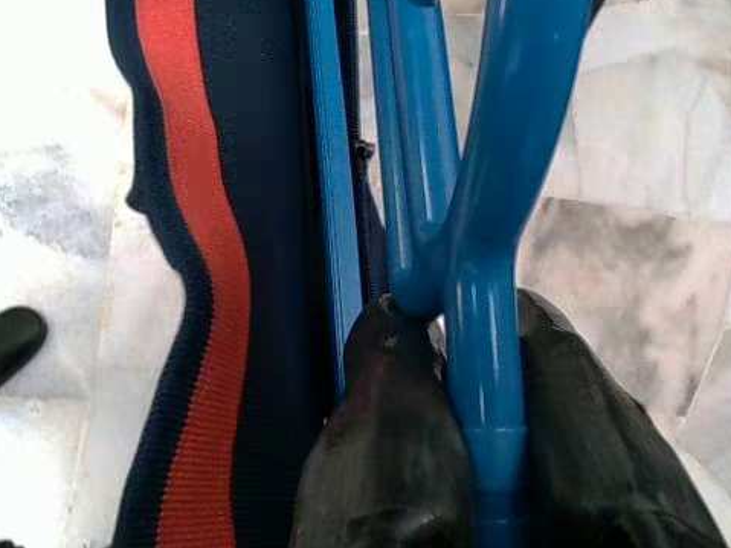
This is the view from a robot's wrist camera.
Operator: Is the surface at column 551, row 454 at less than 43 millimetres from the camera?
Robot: no
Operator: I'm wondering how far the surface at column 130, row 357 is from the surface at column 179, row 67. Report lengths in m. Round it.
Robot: 0.72 metres
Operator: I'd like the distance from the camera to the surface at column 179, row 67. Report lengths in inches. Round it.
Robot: 5 inches
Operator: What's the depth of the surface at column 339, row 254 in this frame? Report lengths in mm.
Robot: 115 millimetres
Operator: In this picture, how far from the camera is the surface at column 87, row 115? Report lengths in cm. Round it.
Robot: 88 centimetres
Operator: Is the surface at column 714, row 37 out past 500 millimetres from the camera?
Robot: yes
